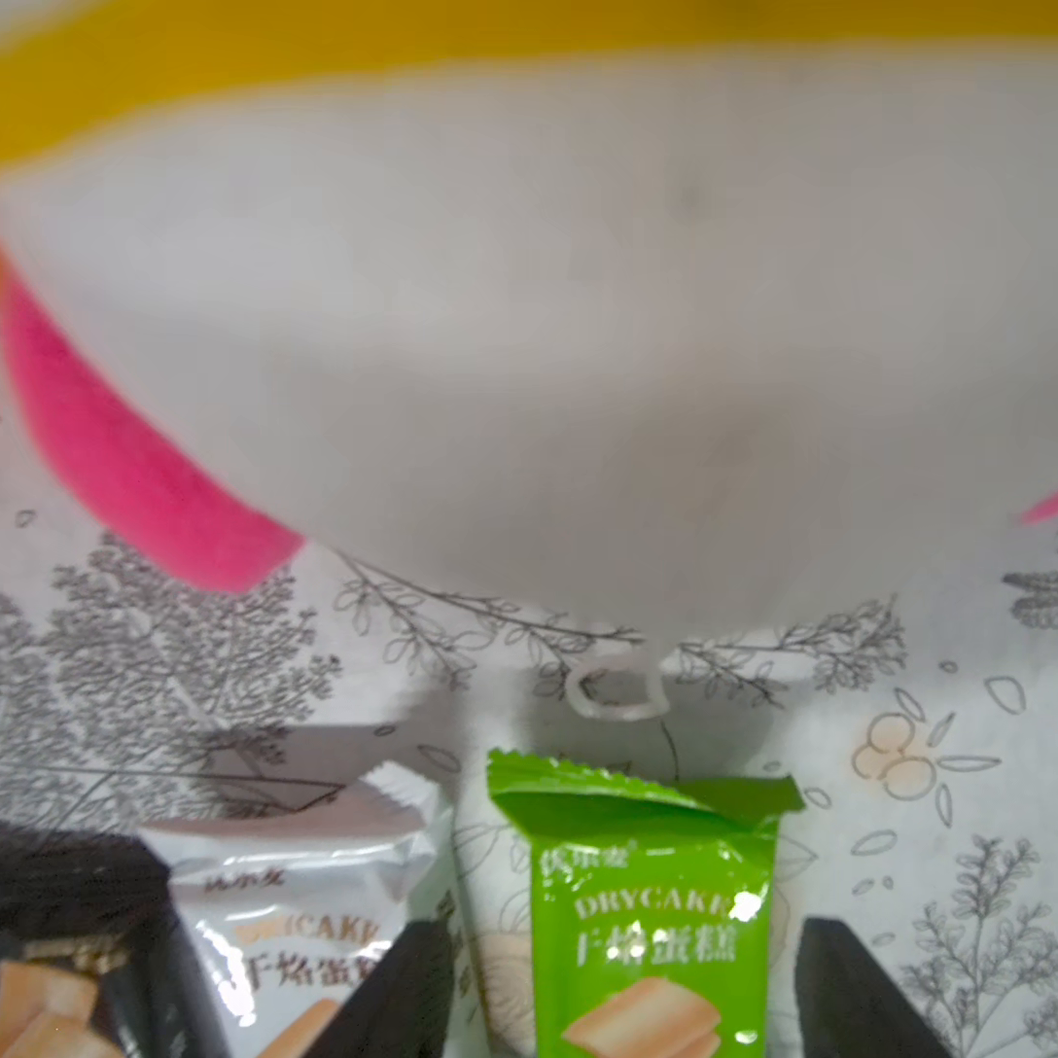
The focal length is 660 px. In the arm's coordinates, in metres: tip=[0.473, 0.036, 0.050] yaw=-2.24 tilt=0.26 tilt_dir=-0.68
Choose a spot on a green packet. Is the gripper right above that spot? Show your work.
Green packet: at (651, 948)
Where the gripper would land: (627, 880)
Gap right in the image ≈ 0.004 m
Gap up in the image ≈ -0.013 m
Image right, in the arm's axes = (cos(yaw), sin(yaw)) = (cos(-2.24), sin(-2.24)) = (-0.620, -0.784)
Image up, in the arm's axes = (-sin(yaw), cos(yaw)) = (0.784, -0.620)
Move = gap right * image right + gap up * image up = 0.004 * (-0.620, -0.784) + (-0.013) * (0.784, -0.620) = (-0.013, 0.005) m
Target = tip + move = (0.473, 0.036) + (-0.013, 0.005) = (0.460, 0.041) m
Length of the move = sqrt((-0.013)^2 + 0.005^2) = 0.014 m
Lined up (within 0.02 m)? 0.014 < 0.02, so yes
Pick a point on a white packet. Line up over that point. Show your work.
White packet: at (306, 910)
Where the gripper would land: (627, 880)
Gap right in the image ≈ -0.056 m
Gap up in the image ≈ -0.007 m
Image right, in the arm's axes = (cos(yaw), sin(yaw)) = (cos(-2.24), sin(-2.24)) = (-0.620, -0.784)
Image up, in the arm's axes = (-sin(yaw), cos(yaw)) = (0.784, -0.620)
Move = gap right * image right + gap up * image up = -0.056 * (-0.620, -0.784) + (-0.007) * (0.784, -0.620) = (0.029, 0.048) m
Target = tip + move = (0.473, 0.036) + (0.029, 0.048) = (0.502, 0.084) m
Length of the move = sqrt(0.029^2 + 0.048^2) = 0.056 m
Lined up already (within 0.02 m)? 0.056 >= 0.02, so no
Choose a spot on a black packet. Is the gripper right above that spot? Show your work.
Black packet: at (33, 1010)
Where the gripper would land: (627, 880)
Gap right in the image ≈ -0.110 m
Gap up in the image ≈ -0.030 m
Image right, in the arm's axes = (cos(yaw), sin(yaw)) = (cos(-2.24), sin(-2.24)) = (-0.620, -0.784)
Image up, in the arm's axes = (-sin(yaw), cos(yaw)) = (0.784, -0.620)
Move = gap right * image right + gap up * image up = -0.110 * (-0.620, -0.784) + (-0.030) * (0.784, -0.620) = (0.045, 0.105) m
Target = tip + move = (0.473, 0.036) + (0.045, 0.105) = (0.518, 0.141) m
Length of the move = sqrt(0.045^2 + 0.105^2) = 0.114 m
Lined up (within 0.02 m)? 0.114 >= 0.02, so no
